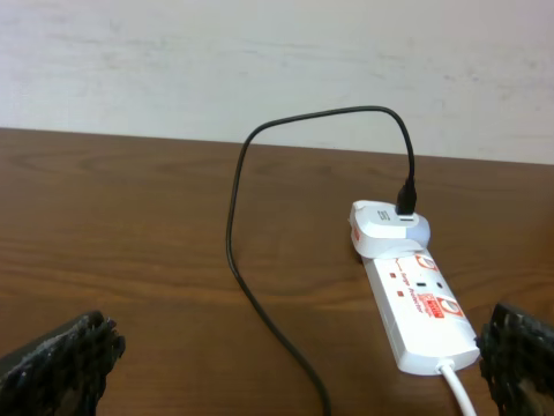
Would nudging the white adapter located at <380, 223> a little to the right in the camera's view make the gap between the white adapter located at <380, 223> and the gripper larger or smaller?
larger
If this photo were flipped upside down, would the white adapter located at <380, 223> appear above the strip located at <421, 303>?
no
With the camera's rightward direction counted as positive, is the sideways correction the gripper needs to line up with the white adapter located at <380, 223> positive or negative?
positive
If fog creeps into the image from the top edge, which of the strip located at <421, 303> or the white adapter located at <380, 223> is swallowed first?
the white adapter
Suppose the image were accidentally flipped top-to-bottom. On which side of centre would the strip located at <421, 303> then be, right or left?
right
